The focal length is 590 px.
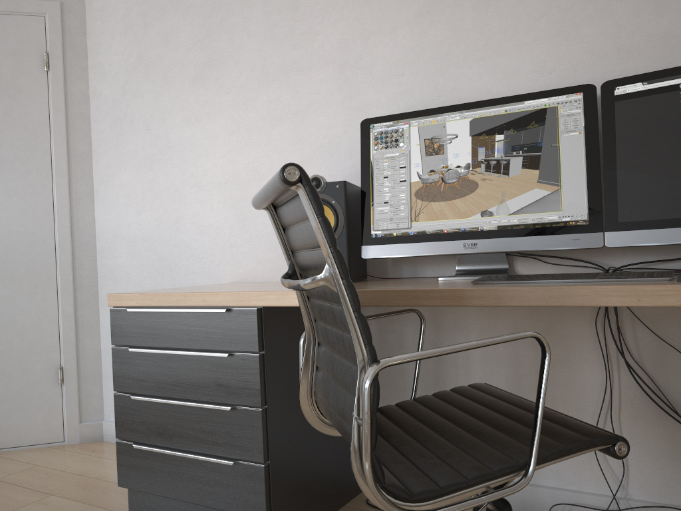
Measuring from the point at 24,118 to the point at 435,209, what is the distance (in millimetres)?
2119

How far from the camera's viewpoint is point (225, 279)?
97.1 inches

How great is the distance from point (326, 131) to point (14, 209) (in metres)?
1.62

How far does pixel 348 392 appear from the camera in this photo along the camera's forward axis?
1.15m

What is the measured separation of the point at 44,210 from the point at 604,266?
2465 mm

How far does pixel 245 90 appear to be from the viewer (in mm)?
2394

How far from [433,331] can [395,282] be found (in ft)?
1.07

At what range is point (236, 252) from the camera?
2433 millimetres

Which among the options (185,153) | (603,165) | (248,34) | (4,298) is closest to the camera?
(603,165)

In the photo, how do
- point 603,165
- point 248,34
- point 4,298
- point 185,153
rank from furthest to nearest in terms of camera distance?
point 4,298 > point 185,153 > point 248,34 > point 603,165

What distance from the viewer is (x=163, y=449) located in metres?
1.81

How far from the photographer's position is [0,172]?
9.11 ft

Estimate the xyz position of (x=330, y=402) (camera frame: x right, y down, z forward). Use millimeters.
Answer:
(-21, 315, 1263)

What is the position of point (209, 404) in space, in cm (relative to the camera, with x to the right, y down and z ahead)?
(-38, 43, 171)

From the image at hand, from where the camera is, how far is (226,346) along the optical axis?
1689 mm

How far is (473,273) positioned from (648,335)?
0.52 m

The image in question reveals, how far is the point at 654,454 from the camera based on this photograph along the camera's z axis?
167 centimetres

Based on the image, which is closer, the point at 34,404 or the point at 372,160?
the point at 372,160

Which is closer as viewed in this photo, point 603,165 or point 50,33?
point 603,165

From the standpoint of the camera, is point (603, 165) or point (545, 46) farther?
point (545, 46)

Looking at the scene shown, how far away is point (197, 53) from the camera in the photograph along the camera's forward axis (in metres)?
2.52

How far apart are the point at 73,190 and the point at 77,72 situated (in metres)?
0.58

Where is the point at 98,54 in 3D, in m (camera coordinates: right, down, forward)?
(-1.17, -0.97, 2.84)
